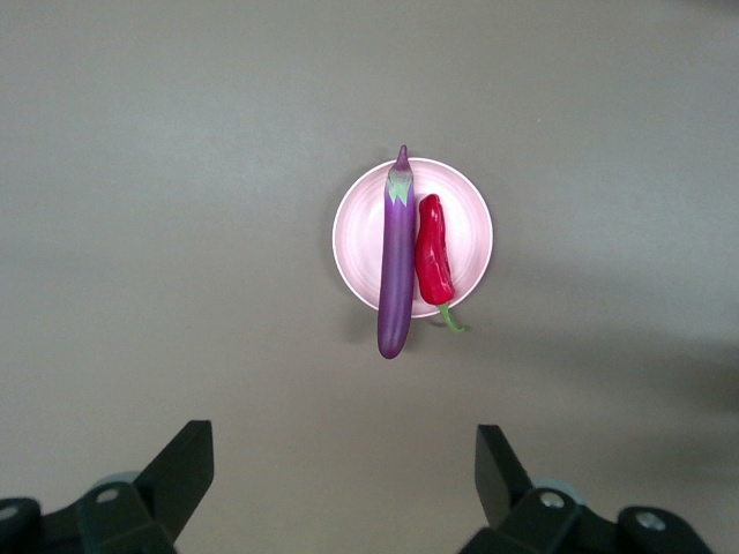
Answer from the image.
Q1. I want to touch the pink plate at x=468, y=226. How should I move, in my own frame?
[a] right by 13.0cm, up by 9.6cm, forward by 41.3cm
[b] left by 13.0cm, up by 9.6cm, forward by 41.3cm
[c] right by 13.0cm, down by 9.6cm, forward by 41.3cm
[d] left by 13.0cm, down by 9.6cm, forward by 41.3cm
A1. a

